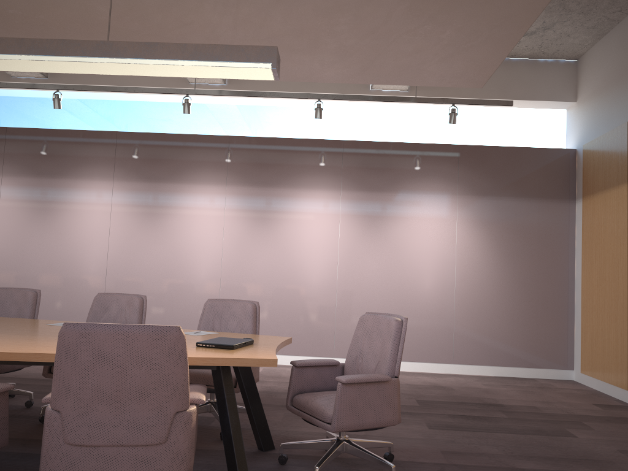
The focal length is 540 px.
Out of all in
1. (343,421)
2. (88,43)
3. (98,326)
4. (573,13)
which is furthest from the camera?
(573,13)

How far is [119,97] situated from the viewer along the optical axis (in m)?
7.86

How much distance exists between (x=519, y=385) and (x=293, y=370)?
13.3 ft

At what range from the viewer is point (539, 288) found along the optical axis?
281 inches

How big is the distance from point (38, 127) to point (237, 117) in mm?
2891

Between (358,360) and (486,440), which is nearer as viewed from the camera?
(358,360)

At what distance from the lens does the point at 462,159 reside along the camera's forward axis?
7298mm

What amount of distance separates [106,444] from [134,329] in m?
0.46

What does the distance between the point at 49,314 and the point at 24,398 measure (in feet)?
9.22

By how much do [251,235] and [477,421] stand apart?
3810 millimetres

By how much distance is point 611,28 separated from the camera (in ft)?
21.1

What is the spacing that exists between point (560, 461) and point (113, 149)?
253 inches

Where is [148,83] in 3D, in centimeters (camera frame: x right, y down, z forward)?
(-230, -211, 753)

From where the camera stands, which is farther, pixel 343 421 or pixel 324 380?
pixel 324 380

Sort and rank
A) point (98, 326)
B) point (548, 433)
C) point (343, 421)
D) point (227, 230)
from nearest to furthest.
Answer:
point (98, 326), point (343, 421), point (548, 433), point (227, 230)

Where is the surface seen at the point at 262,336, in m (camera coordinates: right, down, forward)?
(-0.35, 0.69, 3.70)

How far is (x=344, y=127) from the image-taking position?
7.72 metres

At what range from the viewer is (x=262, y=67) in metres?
3.25

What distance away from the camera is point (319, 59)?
15.9ft

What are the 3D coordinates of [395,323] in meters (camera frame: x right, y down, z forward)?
(0.50, 0.54, 3.34)

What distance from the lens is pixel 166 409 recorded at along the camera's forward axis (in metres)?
2.18

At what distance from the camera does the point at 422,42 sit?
4.38m

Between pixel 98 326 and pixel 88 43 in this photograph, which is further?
pixel 88 43
